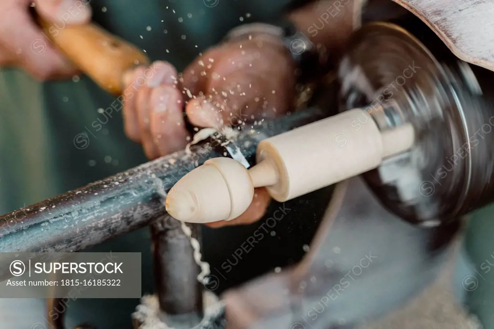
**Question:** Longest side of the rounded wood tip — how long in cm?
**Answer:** 5.5 cm

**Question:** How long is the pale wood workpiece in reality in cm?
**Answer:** 17.0 cm

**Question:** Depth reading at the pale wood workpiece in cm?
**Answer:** 38.4 cm

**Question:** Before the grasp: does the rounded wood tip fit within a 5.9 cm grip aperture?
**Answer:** yes

